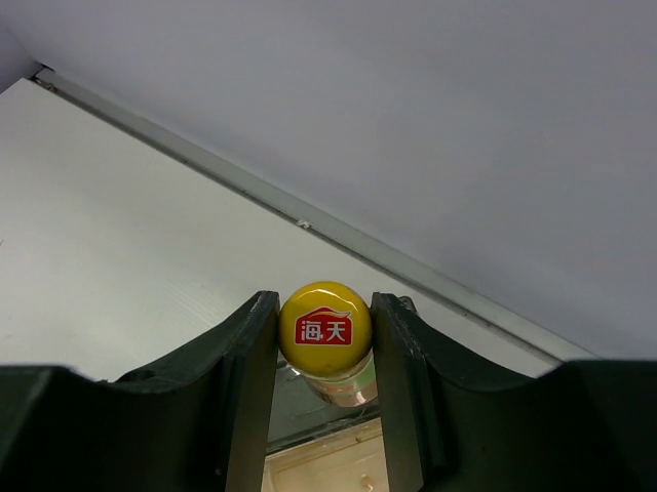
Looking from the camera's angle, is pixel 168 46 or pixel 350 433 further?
pixel 168 46

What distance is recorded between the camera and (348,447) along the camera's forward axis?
13.45 inches

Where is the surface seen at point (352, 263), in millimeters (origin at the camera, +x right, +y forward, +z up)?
(29, 419, -20)

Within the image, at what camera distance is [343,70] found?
278 mm

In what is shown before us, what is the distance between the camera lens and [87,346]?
386 millimetres

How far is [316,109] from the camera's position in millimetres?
328

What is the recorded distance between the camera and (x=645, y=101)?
188 millimetres

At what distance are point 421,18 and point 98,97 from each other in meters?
0.501

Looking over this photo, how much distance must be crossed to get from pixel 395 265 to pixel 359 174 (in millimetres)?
117

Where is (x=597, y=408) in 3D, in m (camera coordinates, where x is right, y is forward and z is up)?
(0.021, 0.031, -0.013)

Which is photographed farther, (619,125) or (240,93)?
(240,93)

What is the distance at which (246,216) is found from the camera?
44.8cm

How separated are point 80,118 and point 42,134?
0.163 feet

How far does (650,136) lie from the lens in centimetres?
20.0

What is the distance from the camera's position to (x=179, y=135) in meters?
0.519

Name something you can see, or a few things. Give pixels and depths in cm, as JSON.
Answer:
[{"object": "dark sauce bottle", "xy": [325, 330], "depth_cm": 13.1}]

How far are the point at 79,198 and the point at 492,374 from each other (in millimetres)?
509

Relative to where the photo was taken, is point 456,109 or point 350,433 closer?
point 456,109
